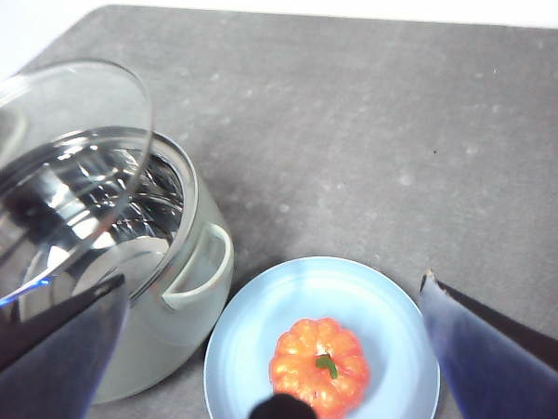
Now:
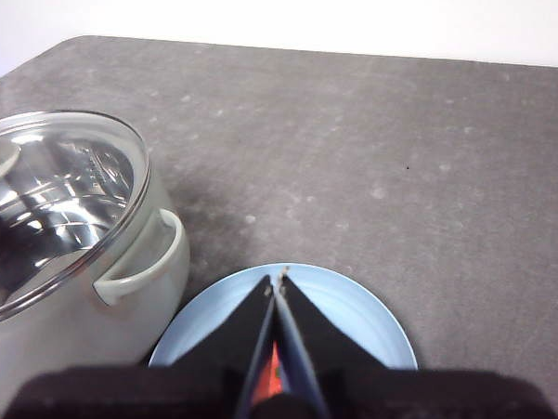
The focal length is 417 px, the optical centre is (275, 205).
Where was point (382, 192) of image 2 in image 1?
[410, 179]
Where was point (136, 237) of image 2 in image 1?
[192, 251]
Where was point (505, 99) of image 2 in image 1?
[536, 72]
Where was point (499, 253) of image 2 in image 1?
[518, 241]
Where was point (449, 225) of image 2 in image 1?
[473, 213]
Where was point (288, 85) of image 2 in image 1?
[315, 59]
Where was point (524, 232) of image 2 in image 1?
[544, 220]
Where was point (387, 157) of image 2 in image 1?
[415, 140]
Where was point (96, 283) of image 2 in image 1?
[164, 295]
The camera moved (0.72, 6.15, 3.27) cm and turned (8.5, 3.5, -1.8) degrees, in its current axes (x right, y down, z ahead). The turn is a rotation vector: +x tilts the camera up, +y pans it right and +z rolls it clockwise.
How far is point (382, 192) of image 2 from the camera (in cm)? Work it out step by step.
In image 1: (410, 179)
Lens distortion: small
Without the rotation = (410, 179) rotated by (-8.5, -3.5, 1.8) degrees = (382, 245)
Shift in y = 245 - 192 = 53 px
Pixels from centre = 245 - 205 = 40 px
Depth = (focal length * move down - pixels from centre * move ahead) / shift = (417 * 6.15 - 40 * 3.27) / 53 = (2564.55 - 130.8) / 53 = 2433.75 / 53 = 45.9 cm
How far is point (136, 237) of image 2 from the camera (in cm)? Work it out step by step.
In image 1: (192, 251)
Lens distortion: small
Without the rotation = (192, 251) rotated by (-8.5, -3.5, 1.8) degrees = (160, 313)
Shift in y = 313 - 237 = 76 px
Pixels from centre = 313 - 205 = 108 px
Depth = (focal length * move down - pixels from centre * move ahead) / shift = (417 * 6.15 - 108 * 3.27) / 76 = (2564.55 - 353.16) / 76 = 2211.39 / 76 = 29.1 cm
